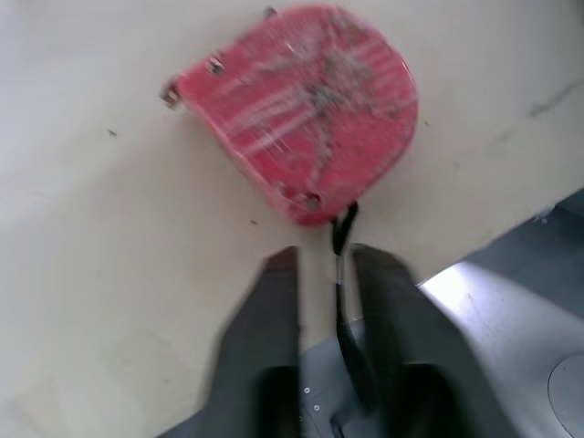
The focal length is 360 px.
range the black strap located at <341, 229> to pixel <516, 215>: 0.06 m
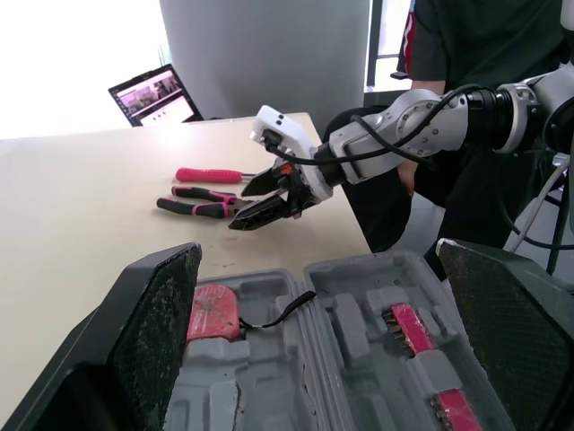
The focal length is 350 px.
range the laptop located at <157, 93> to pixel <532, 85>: 0.88 m
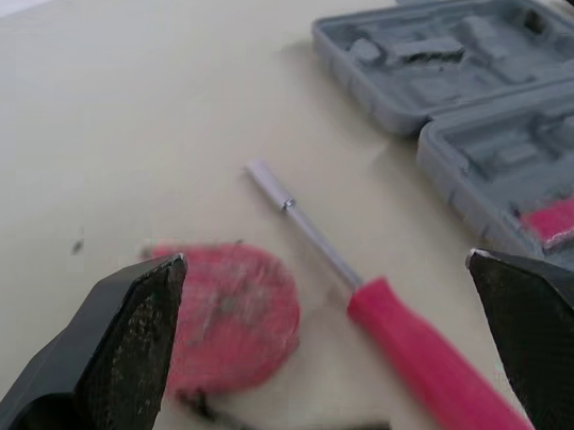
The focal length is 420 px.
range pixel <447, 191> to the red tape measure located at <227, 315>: 0.13 m
